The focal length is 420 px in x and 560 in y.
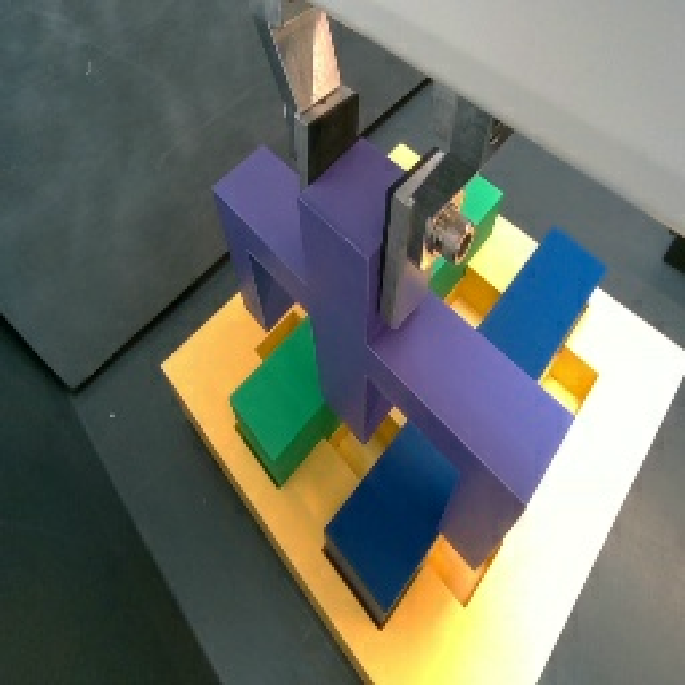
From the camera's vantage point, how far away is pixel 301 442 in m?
0.217

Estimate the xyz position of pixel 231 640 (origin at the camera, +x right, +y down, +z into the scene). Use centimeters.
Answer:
(-5.9, 12.8, 24.0)

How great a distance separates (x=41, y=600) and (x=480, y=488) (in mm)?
179

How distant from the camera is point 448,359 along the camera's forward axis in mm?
154

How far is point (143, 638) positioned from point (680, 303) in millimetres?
416

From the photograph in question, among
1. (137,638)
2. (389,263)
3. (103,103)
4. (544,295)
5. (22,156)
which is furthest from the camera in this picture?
(103,103)

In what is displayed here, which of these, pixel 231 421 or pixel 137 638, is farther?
pixel 231 421

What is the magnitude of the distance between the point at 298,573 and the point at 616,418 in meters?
0.187

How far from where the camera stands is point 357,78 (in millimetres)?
424

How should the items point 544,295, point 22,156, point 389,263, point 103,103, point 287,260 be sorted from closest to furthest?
point 389,263 → point 287,260 → point 544,295 → point 22,156 → point 103,103

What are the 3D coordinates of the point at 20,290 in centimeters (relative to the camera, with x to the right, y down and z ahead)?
(-22.1, -2.9, 29.1)

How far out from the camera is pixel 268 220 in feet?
0.621

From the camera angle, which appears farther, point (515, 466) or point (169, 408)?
point (169, 408)

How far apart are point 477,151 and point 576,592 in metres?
0.173

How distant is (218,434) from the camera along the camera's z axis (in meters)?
0.240

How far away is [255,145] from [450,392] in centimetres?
29.0

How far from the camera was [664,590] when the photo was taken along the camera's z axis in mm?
243

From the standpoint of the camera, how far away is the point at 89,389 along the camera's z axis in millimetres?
319

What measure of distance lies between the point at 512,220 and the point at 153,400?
0.326 meters

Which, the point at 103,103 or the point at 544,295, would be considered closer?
the point at 544,295

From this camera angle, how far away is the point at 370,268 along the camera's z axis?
132mm

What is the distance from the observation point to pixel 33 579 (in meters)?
0.175

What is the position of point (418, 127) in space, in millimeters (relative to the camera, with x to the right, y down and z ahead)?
(90, -175, 446)
